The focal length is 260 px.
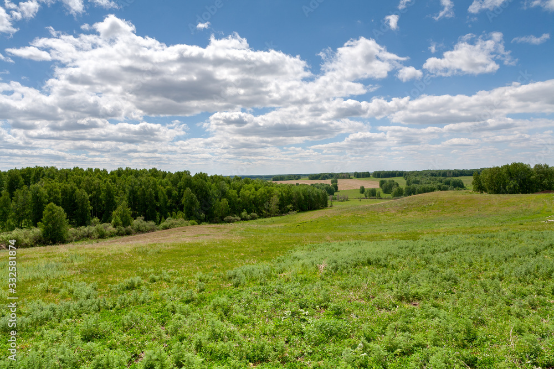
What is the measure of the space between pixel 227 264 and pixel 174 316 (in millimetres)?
9894

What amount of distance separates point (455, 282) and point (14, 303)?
20615 mm

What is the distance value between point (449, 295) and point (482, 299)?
3.87ft

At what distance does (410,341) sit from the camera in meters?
7.95

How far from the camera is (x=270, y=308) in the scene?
11094 mm

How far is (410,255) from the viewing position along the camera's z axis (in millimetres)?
18594

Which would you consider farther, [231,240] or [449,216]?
[449,216]

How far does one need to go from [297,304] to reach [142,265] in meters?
14.0

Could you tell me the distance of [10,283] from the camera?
13.9 meters

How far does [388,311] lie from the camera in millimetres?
10344

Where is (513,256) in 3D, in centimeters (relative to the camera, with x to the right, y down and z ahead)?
(1480, 455, 1602)

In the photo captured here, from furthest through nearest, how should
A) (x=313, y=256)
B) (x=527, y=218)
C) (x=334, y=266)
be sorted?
(x=527, y=218), (x=313, y=256), (x=334, y=266)

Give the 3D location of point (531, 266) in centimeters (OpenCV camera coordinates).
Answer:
(1331, 432, 1338)

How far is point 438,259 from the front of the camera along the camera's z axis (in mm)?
16672

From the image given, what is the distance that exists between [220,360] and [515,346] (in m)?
8.62

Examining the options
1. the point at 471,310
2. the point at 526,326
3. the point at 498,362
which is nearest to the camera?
the point at 498,362

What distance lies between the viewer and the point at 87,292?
12742mm

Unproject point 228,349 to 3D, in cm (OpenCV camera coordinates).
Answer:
(-151, 516, 796)

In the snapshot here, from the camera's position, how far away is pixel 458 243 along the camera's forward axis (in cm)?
2069

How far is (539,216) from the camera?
44531 millimetres

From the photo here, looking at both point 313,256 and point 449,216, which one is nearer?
point 313,256

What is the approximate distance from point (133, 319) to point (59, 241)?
190 feet

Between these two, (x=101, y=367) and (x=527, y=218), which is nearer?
(x=101, y=367)
